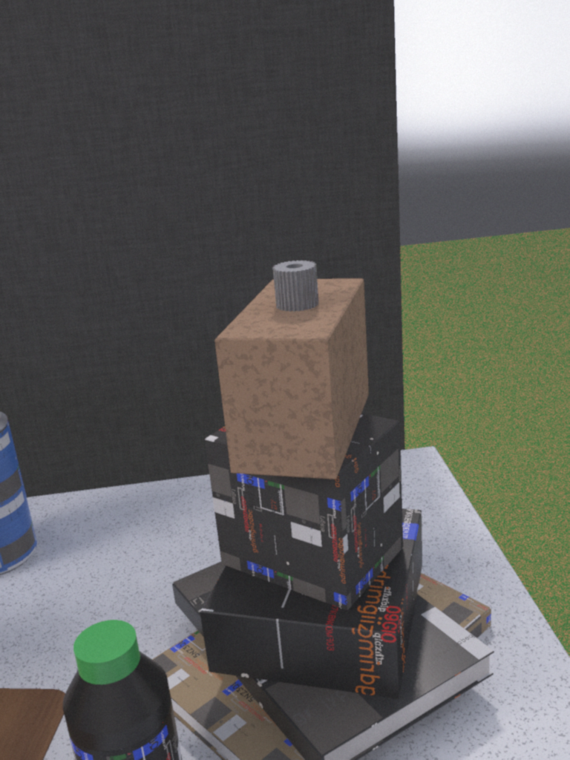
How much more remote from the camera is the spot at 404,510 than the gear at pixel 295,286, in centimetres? about 11.8 centimeters
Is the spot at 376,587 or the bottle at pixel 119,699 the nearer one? the bottle at pixel 119,699
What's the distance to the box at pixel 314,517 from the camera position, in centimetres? about 41.2 centimeters
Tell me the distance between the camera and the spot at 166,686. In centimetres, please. about 38.7 centimeters
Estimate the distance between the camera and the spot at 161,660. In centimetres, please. about 49.0 centimeters
